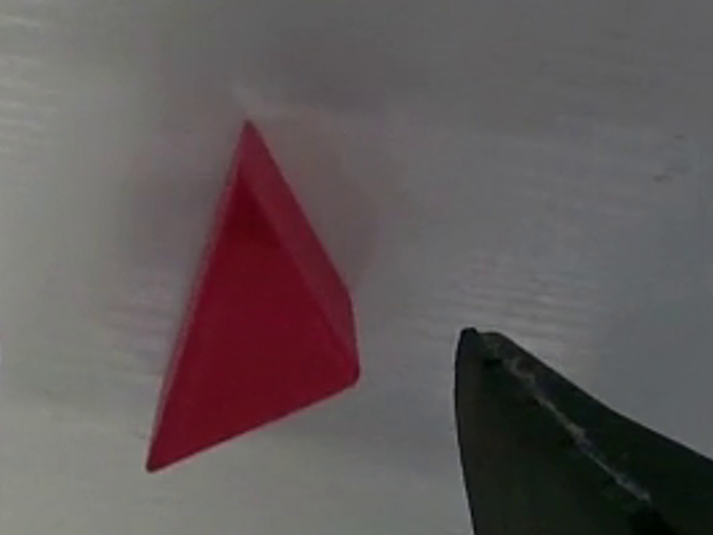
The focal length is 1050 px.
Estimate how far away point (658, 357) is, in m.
0.21
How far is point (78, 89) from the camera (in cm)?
18.6
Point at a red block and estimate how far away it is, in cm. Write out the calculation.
Location: (267, 344)
Edges: (191, 294), (354, 343)
Span in the image = sqrt((354 - 191)^2 + (343 - 294)^2) = 170 px
Physical span: about 3.0 cm
Depth = focal length * physical span / span in the image = 1050 * 3.0 / 170 = 18.5 cm
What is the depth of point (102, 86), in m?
0.19
